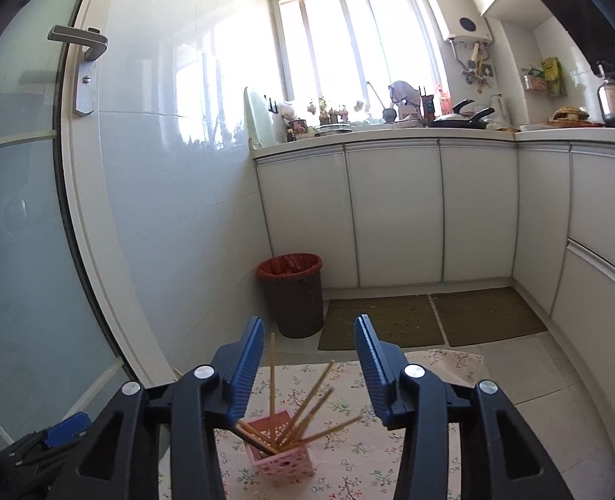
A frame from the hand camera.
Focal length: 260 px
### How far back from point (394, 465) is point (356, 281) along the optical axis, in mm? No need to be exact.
931 mm

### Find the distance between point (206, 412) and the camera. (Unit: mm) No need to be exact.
59 mm

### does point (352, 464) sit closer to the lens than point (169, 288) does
Yes

